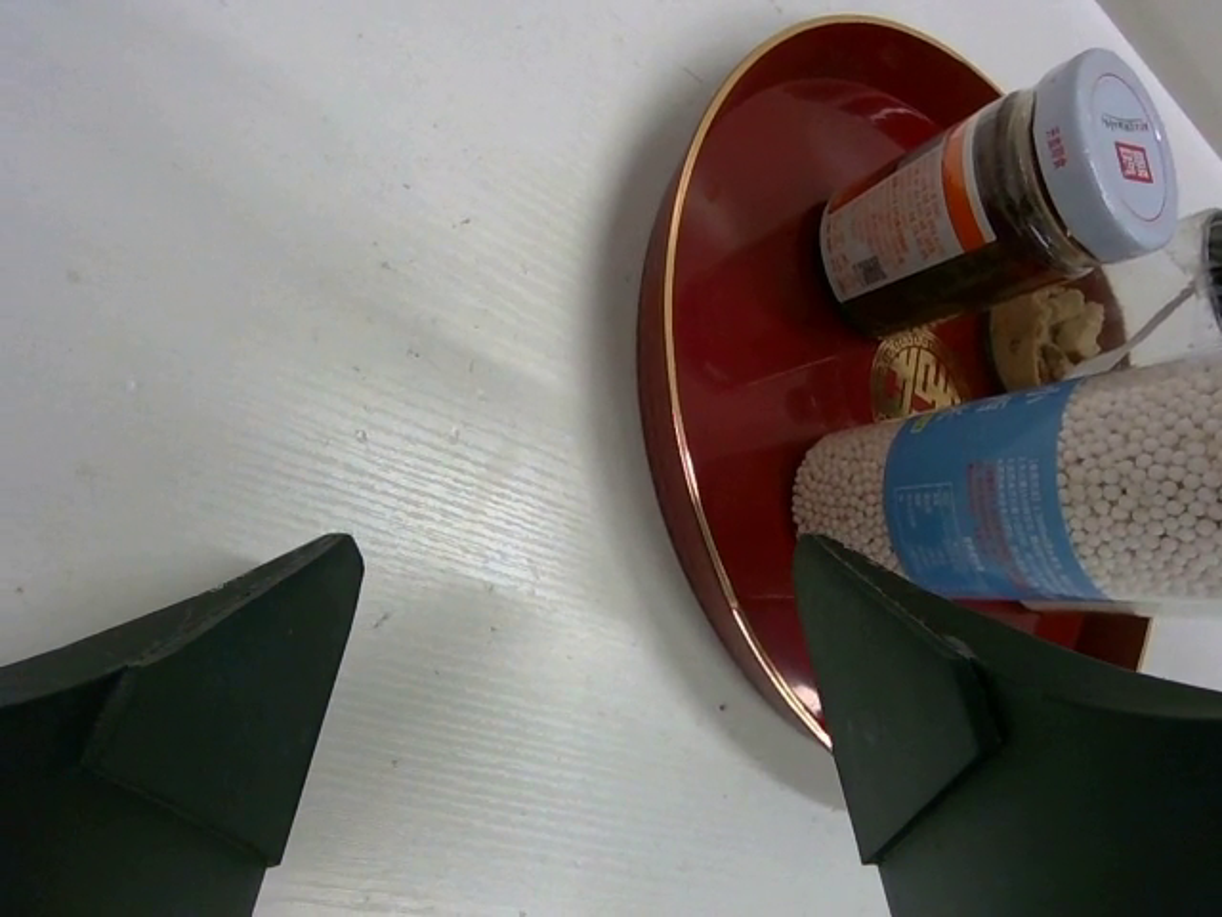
> I need the width of the jar located at (1051, 186). Measure in inches. Format: JSON
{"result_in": 2.2}
> How far do you reckon the red plate located at (753, 371) is from the jar located at (1051, 186)? Measure in inches. Format: JSON
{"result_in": 3.9}
> What's the distance to the jar located at (1051, 186) from the camera position? Measure in inches. Format: JSON
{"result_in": 8.1}
